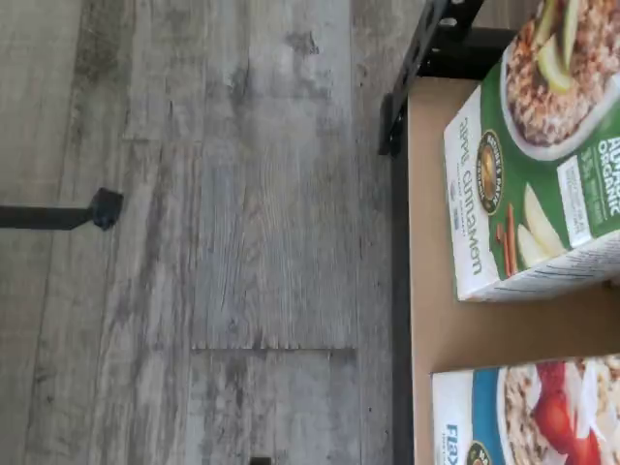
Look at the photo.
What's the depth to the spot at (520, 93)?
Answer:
0.300m
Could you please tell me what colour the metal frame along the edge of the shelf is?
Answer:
Black
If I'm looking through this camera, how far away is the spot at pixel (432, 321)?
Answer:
0.399m
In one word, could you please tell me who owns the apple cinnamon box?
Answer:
Unknown
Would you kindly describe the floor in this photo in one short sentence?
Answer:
The floor has a weathered, grey wood-plank look.
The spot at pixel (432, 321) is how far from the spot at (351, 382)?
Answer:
0.099m
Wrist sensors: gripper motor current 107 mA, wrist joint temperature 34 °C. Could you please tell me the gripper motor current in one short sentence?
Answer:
The gripper motor current is 107 mA.
